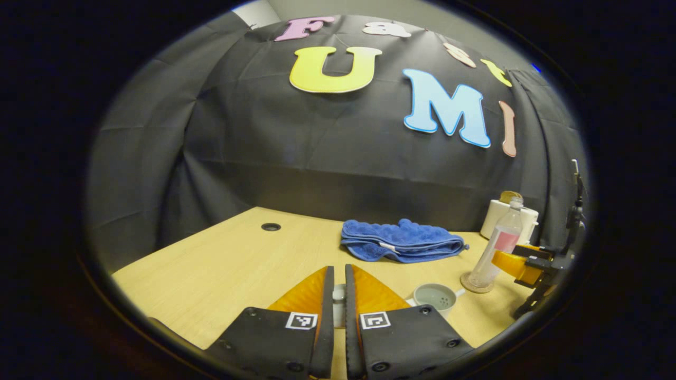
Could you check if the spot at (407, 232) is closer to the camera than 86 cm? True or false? True
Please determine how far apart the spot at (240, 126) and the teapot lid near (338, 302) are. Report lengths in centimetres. About 67.8 cm
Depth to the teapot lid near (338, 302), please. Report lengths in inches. About 3.4 in
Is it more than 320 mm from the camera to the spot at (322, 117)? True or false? True
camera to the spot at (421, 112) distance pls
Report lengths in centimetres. About 48.5 cm
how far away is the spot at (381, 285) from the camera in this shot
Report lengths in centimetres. About 10.0 cm
